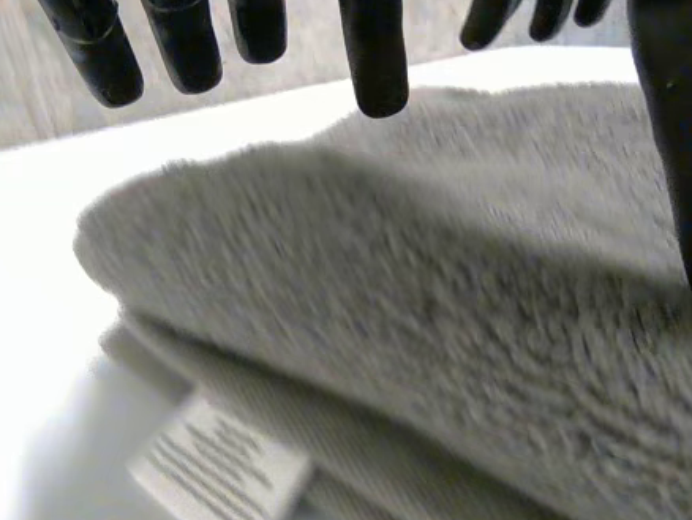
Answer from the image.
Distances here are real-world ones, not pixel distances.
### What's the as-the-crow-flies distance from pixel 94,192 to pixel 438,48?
21.2 inches

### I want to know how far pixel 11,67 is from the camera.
23.0 inches

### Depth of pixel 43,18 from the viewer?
23.2 inches

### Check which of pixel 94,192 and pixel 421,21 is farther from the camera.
pixel 421,21

